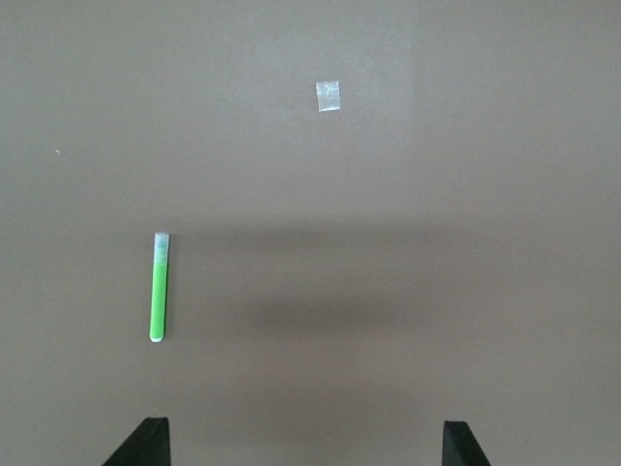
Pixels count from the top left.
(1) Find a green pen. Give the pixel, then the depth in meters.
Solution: 159,288, 0.549 m
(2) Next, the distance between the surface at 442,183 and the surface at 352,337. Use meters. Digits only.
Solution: 0.211
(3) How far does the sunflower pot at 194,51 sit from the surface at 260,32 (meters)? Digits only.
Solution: no sunflower pot in view
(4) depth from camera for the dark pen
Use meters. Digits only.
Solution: no dark pen in view
